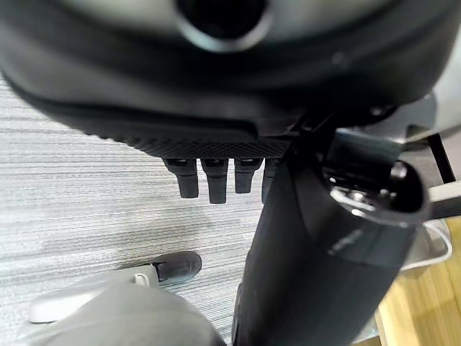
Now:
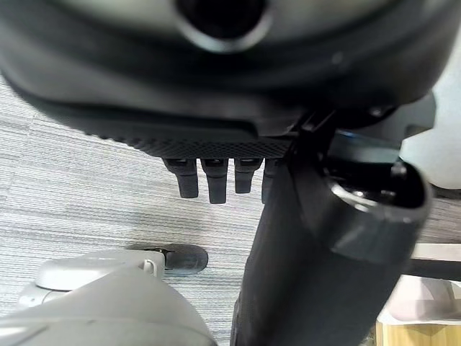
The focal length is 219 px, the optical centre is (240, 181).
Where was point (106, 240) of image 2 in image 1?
[93, 267]
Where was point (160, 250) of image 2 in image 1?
[150, 264]
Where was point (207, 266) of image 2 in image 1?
[202, 268]
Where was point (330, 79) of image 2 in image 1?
on the gripper
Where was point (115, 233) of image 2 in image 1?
[101, 258]
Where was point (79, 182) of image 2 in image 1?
[51, 216]
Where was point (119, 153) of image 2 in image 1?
[86, 177]
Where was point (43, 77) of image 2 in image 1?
on the gripper
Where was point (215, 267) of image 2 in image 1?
[209, 266]
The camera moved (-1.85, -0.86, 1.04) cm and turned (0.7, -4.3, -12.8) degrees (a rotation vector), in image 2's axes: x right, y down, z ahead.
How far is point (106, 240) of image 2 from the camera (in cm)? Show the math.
In image 1: (93, 267)
Lens distortion: small
Without the rotation = (93, 267) rotated by (-0.7, 4.3, 12.8) degrees = (100, 234)
Shift in x = 100 - 106 = -6 px, too small to triangulate
Depth by eye ≈ 50.5 cm
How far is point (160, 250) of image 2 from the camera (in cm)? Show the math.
In image 1: (150, 264)
Lens distortion: small
Without the rotation = (150, 264) rotated by (-0.7, 4.3, 12.8) degrees = (152, 245)
Shift in x = 152 - 160 = -8 px, too small to triangulate
Depth by eye ≈ 51.9 cm
